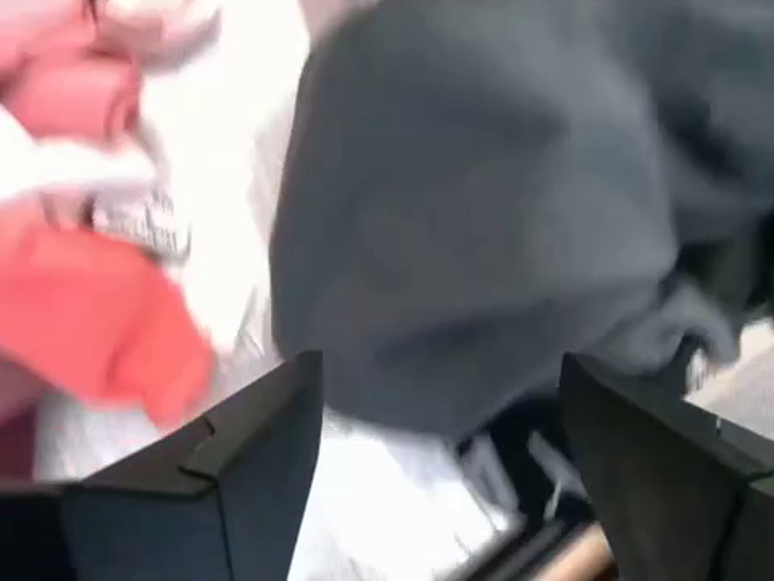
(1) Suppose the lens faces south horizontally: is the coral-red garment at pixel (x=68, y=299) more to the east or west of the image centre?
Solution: East.
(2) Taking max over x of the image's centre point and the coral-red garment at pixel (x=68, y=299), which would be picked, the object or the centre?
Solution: The centre.
